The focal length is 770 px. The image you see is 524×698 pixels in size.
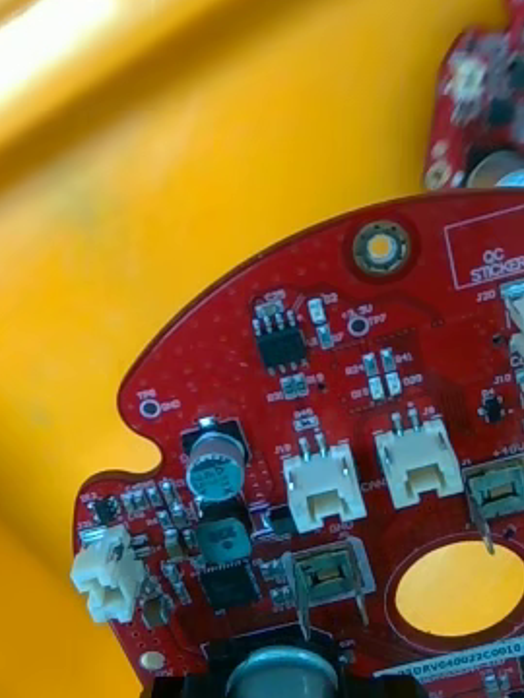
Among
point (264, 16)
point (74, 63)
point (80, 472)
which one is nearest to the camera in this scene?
point (74, 63)

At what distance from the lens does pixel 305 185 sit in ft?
0.655

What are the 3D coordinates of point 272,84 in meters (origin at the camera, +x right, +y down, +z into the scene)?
(0.003, -0.066, 0.188)

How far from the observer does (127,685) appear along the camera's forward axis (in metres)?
0.254

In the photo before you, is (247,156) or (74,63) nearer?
(74,63)

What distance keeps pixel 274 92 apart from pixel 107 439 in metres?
0.110

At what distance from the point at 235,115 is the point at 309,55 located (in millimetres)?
23

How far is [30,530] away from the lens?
23.8 centimetres

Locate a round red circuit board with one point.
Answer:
[424,497]

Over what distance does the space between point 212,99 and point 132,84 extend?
1.9 cm

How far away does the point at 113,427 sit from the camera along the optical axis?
0.741 ft

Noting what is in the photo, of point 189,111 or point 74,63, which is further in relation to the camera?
point 189,111

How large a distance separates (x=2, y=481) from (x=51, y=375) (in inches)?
1.55

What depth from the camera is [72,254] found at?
20.2 centimetres

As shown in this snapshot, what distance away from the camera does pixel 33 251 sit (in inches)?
7.88

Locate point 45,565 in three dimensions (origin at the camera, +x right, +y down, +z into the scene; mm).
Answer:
(-68, 69, 244)

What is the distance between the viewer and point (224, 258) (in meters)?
0.206

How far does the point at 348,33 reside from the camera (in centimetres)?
18.4
